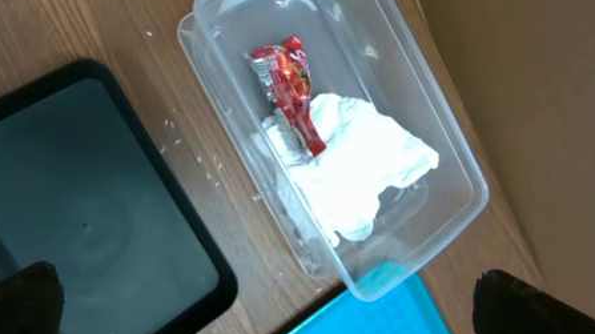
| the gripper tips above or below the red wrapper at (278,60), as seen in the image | Below |
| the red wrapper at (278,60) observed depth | 47.1 cm |
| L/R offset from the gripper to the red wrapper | Right 0.8 cm |
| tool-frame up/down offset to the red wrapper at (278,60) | Down 6.4 cm |
